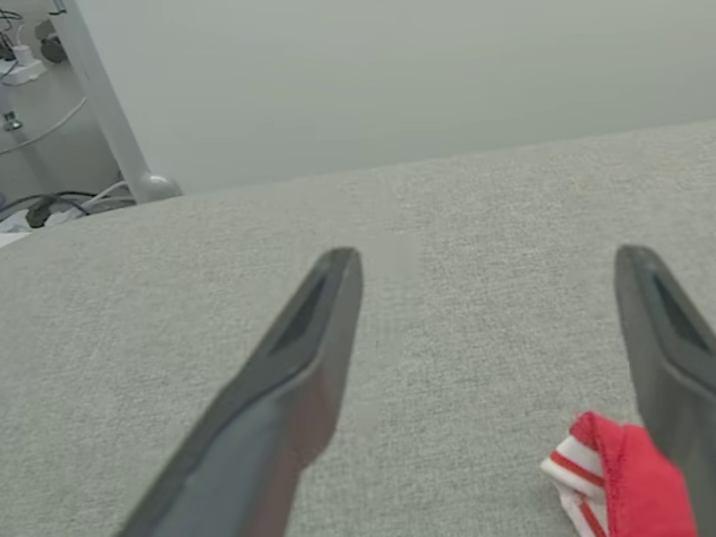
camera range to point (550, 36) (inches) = 23.7
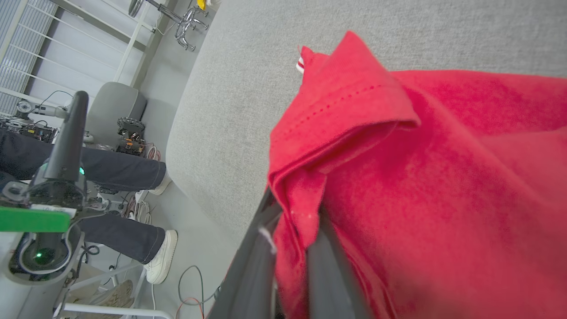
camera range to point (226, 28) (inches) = 15.6
